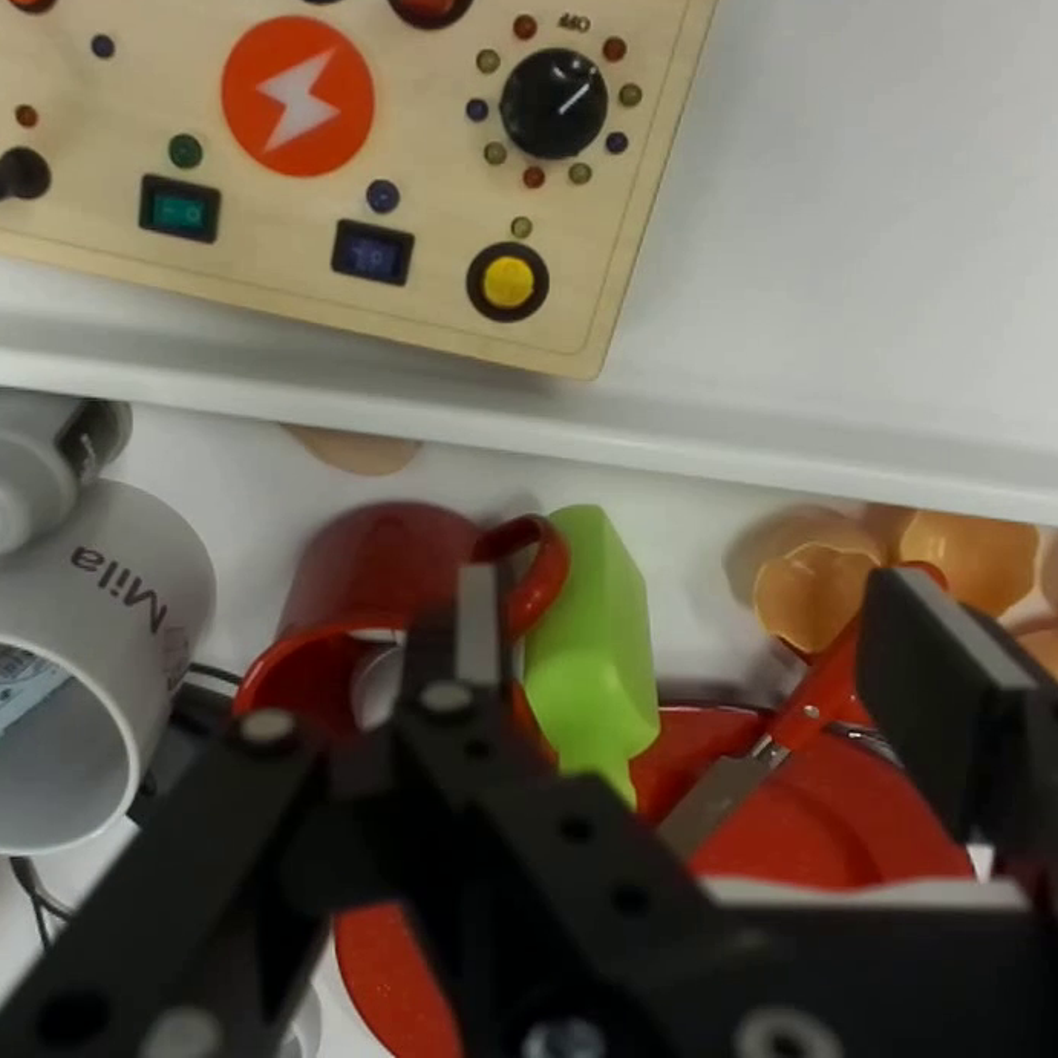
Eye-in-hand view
Which side of the image is free of the green rocker switch @ [178, 208], left or right?
right

Which side of the blue rocker switch @ [372, 253], left or right as the camera sees it, would you poke so that it slides closer to the green rocker switch @ [178, 208]?
right

After a horizontal flip of the image, would the black dial @ [553, 104] sit on the left side of the blue rocker switch @ [372, 253]?
yes

